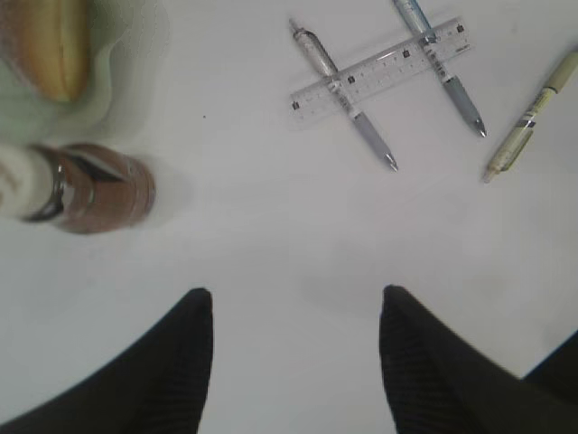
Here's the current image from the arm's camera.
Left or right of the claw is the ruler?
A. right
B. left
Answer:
A
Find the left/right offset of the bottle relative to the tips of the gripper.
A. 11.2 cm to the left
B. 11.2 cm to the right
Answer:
A
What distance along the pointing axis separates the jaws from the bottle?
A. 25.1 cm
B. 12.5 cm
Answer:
B
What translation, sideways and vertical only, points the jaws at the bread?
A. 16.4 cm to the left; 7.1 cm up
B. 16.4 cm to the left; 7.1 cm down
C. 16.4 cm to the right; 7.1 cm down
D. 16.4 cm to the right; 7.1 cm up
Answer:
A
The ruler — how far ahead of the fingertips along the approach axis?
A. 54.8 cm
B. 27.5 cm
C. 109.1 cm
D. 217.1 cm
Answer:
B
